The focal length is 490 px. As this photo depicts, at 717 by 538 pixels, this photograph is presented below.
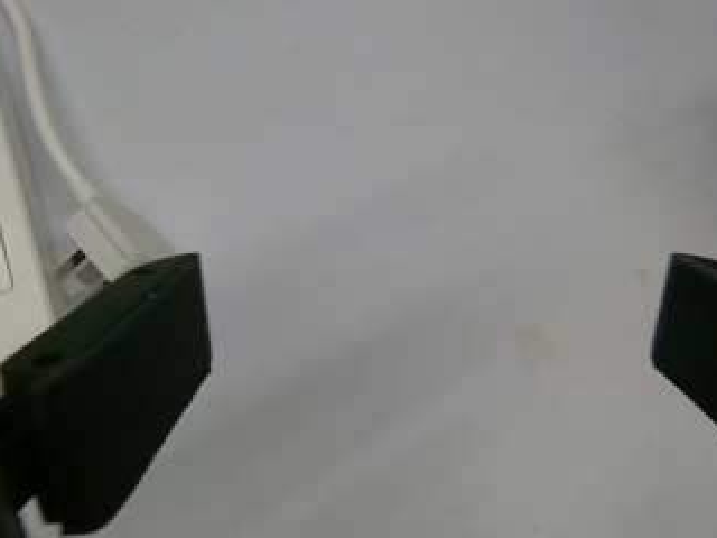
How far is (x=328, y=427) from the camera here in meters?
0.20

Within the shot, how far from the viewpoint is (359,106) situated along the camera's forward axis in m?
0.28

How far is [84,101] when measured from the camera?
0.25 m

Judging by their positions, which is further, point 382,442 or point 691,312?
point 382,442

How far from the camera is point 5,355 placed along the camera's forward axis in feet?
0.56

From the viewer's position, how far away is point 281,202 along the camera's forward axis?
0.24m

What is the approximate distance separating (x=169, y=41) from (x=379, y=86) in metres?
0.12

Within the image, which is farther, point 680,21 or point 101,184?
point 680,21

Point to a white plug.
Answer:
[97,240]

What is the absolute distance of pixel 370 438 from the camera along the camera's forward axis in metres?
0.20

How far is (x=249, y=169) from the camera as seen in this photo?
248 millimetres

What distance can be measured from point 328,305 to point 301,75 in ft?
0.47

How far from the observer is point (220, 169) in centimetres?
24.5

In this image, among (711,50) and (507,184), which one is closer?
(507,184)

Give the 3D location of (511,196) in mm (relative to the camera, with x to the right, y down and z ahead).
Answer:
(86, -41, 267)

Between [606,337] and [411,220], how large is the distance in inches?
4.57

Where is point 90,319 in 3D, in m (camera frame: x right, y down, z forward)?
(-0.040, 0.008, 0.076)

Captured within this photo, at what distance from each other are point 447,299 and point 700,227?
0.18m
